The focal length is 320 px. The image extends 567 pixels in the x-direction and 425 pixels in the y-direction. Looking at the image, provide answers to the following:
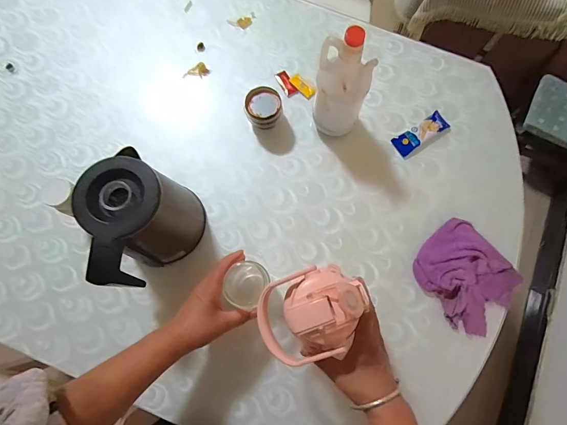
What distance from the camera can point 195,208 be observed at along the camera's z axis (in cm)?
55.0

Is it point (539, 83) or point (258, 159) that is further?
point (539, 83)

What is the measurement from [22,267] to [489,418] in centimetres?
151.7

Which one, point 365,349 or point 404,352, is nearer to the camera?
point 365,349

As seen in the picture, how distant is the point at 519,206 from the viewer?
22.85 inches

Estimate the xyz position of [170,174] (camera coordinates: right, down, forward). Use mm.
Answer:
(-212, -74, 627)

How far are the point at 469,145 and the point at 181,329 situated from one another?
2.004 feet

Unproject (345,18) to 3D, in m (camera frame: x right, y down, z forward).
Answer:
(0.135, -0.419, 0.688)

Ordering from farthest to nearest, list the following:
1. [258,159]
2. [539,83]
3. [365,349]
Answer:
[539,83], [258,159], [365,349]

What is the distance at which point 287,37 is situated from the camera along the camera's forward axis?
69.3 centimetres

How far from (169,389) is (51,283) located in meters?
0.28

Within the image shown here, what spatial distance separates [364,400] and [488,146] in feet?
1.74

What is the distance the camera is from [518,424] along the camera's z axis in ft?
3.52

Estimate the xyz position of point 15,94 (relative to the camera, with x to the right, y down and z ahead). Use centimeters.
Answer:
(-53.8, -23.9, 68.0)

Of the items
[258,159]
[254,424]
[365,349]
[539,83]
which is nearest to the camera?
[365,349]

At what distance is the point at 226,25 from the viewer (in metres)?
0.70

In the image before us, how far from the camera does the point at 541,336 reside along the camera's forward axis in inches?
44.23

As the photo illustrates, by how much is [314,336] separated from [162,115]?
530mm

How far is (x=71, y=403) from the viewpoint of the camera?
0.36 m

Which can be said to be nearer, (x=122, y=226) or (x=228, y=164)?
(x=122, y=226)

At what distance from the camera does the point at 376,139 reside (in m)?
0.63

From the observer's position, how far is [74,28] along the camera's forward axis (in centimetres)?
71.0

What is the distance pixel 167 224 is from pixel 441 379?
0.51 metres
